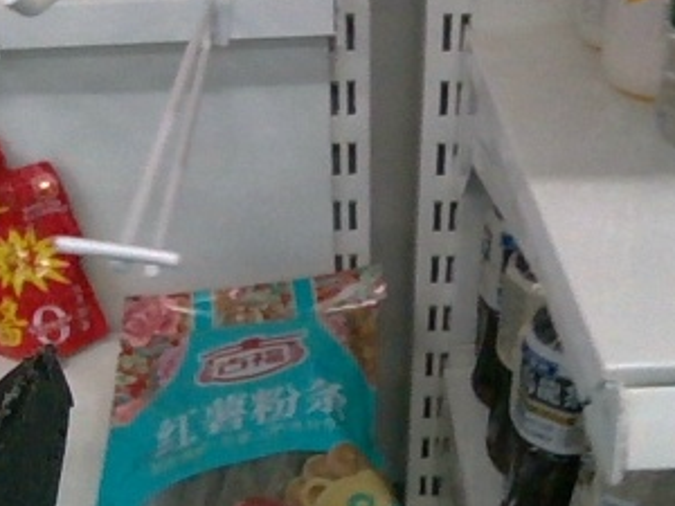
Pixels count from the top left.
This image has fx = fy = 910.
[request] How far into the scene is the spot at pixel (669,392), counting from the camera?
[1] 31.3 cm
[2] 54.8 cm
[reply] [1] 31.3 cm
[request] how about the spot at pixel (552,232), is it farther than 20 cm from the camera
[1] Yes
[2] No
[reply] [1] Yes
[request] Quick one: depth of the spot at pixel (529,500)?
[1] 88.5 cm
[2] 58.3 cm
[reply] [2] 58.3 cm
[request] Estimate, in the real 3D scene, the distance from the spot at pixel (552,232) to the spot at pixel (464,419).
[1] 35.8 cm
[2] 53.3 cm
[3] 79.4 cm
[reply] [1] 35.8 cm
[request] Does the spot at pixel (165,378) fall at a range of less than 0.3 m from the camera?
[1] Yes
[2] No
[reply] [2] No
